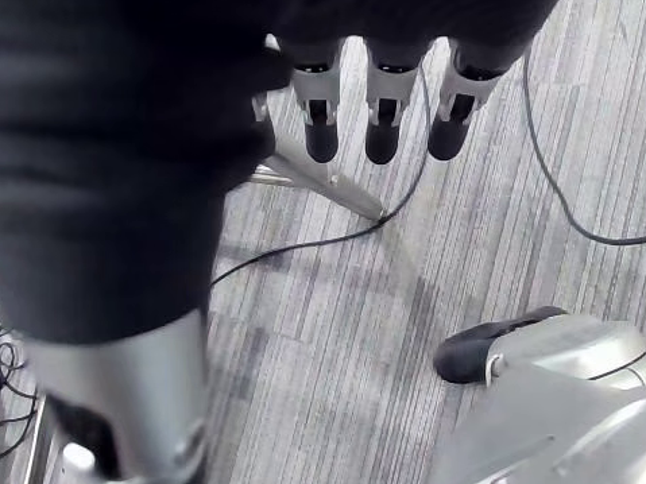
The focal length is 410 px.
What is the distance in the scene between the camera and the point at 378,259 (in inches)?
26.07

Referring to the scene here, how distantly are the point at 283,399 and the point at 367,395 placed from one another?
0.147 metres

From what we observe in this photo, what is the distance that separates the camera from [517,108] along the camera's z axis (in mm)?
617

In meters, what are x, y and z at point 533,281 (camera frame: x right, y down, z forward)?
(0.298, 0.055, 0.576)

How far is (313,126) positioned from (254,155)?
11.1 cm

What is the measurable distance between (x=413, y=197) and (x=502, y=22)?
592mm

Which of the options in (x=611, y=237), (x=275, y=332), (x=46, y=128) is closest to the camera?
(x=46, y=128)

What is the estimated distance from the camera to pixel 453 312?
0.609 m

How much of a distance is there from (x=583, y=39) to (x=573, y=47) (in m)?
0.017

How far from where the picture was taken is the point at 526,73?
0.619m

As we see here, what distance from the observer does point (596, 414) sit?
19.3cm

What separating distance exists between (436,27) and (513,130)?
0.616 meters

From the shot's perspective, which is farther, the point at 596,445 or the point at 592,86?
the point at 592,86

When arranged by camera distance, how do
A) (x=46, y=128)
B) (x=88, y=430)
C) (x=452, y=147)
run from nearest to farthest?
(x=46, y=128), (x=88, y=430), (x=452, y=147)

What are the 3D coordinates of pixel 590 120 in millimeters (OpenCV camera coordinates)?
(383, -174, 578)

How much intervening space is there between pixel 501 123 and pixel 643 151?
0.188 metres

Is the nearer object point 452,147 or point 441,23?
point 441,23

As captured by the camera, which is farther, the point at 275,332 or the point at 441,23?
the point at 275,332

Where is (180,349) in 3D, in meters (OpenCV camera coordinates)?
(-0.024, 0.018, 0.070)

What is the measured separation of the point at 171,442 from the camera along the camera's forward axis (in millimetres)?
76

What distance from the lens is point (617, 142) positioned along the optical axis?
1.837ft

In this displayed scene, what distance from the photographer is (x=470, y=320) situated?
60.0 centimetres

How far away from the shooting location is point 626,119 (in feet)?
1.843
